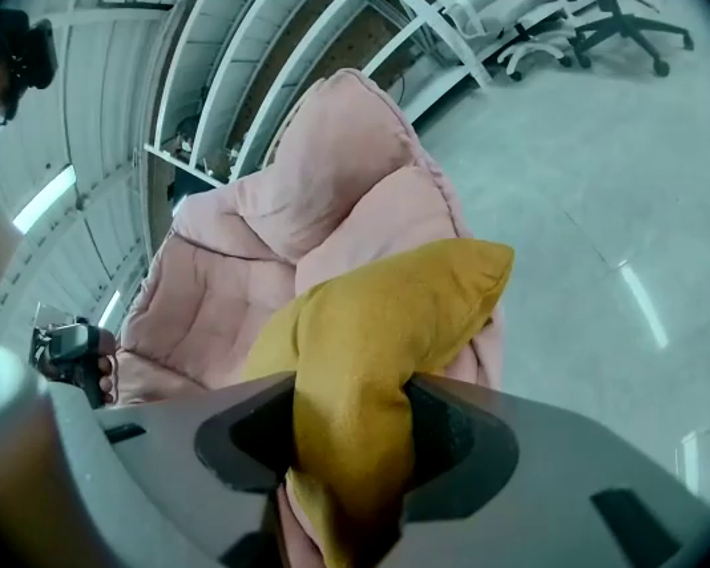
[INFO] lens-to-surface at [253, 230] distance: 474 millimetres.
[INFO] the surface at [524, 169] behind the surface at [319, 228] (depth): 222 millimetres.
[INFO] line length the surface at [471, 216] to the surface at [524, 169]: 282 millimetres.
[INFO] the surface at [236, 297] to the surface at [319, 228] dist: 316 millimetres.
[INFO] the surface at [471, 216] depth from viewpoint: 712 millimetres.
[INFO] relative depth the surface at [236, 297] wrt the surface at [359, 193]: 221 millimetres.
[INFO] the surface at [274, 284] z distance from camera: 471 millimetres.
